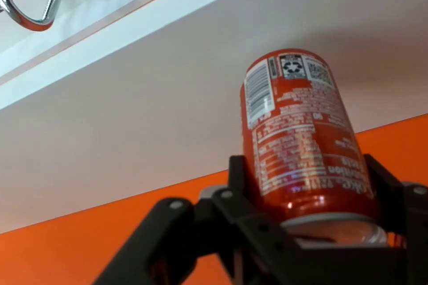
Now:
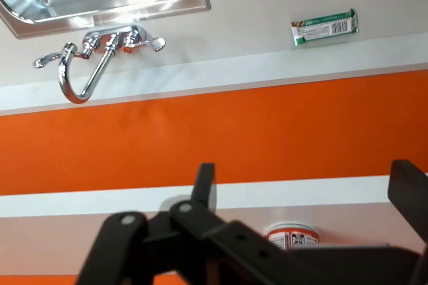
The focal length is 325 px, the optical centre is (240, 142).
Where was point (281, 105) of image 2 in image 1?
out of view
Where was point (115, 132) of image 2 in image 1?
hidden
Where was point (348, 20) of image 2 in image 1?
out of view
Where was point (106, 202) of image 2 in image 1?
[18, 92]
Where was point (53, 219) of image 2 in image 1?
out of view
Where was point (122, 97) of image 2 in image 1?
[101, 21]
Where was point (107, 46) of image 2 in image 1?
out of view
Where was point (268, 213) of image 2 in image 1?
[228, 24]
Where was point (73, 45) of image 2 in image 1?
out of view
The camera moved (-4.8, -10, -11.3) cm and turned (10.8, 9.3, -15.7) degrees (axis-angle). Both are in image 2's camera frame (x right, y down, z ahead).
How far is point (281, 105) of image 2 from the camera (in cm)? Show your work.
Same point in image 1: out of view, so can't triangulate
Depth ~ 67.4 cm
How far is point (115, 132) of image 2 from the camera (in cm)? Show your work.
Same point in image 1: hidden, so can't triangulate
Depth ~ 71.0 cm
